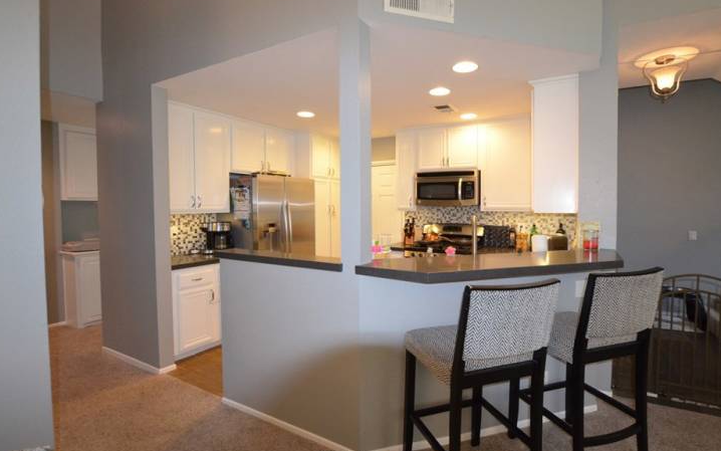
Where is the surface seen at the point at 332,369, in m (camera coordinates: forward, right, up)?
(2.13, -0.14, -0.77)

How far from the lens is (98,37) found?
3472 millimetres

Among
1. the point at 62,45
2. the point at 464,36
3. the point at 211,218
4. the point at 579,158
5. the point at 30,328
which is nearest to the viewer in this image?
the point at 30,328

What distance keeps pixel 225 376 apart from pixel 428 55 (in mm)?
2427

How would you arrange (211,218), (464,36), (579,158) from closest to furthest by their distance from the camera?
(464,36)
(579,158)
(211,218)

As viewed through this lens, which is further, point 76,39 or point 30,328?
point 76,39

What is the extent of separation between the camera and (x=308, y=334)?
220 cm

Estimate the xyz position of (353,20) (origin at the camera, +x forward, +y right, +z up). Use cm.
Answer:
(197, -3, 103)

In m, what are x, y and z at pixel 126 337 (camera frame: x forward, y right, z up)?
(3.44, -1.98, -0.95)

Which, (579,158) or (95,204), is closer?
(579,158)

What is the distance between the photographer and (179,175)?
357cm

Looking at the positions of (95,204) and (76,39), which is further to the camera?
(95,204)

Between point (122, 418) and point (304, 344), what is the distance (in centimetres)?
136

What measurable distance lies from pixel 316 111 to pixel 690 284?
4.20 metres

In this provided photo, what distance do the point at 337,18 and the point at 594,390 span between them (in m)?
2.32

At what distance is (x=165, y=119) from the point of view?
318 cm

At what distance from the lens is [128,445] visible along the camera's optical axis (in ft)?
7.50

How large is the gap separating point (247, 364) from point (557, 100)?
2.75 m

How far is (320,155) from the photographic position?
4974mm

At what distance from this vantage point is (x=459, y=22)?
2105 mm

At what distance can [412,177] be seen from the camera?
4.76 metres

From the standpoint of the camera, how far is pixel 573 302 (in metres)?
2.42

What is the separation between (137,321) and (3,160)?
7.74 feet
